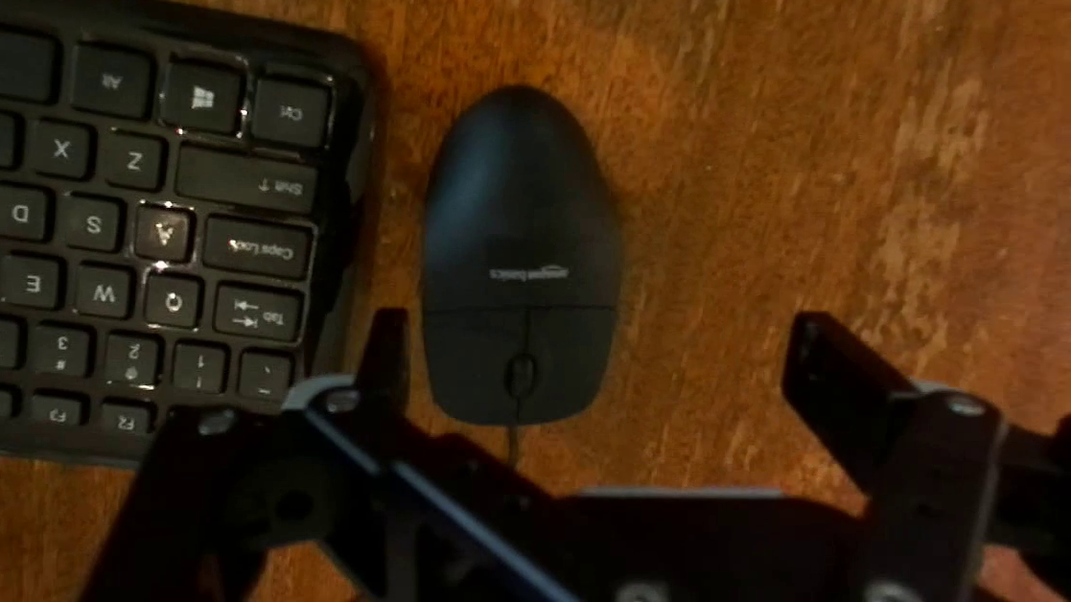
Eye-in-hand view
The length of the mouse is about 0.103 m.
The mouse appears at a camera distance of 0.196 m.
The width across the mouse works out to 0.059 m.
